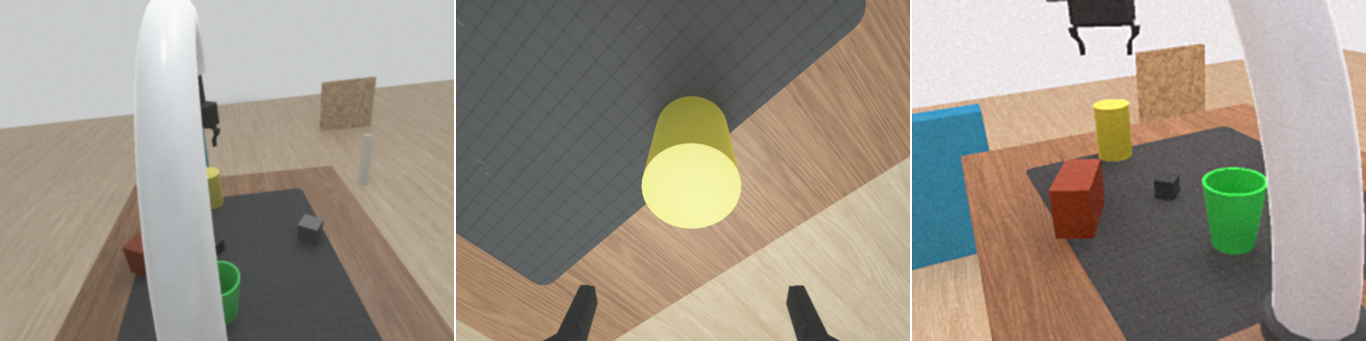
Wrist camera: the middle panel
Say which is nearer to the lens: the cylinder near (x=691, y=165) or the spot at (x=883, y=273). cylinder near (x=691, y=165)
Which is further into the scene, the spot at (x=572, y=220) or the spot at (x=689, y=113)? spot at (x=572, y=220)
distance the spot at (x=656, y=225) and the cylinder near (x=691, y=165)
Give it in millimeters. 148
what is distance of the spot at (x=656, y=225) to the camera
Give it in millimeters. 332
Distance between the spot at (x=883, y=273) and the spot at (x=788, y=159) please
Give it in millimeters. 1559
